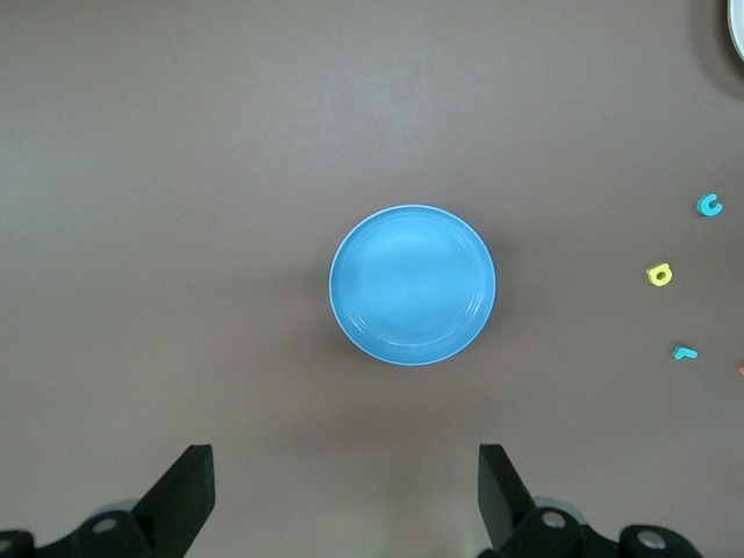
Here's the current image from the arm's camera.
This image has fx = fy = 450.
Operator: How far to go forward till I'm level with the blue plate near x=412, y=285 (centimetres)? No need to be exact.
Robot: The approach depth from the fingertips to the blue plate near x=412, y=285 is about 39 cm.
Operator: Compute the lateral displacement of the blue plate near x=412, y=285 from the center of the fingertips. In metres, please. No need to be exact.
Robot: I need to move sideways to line up with the blue plate near x=412, y=285, and the move is 0.05 m to the right.
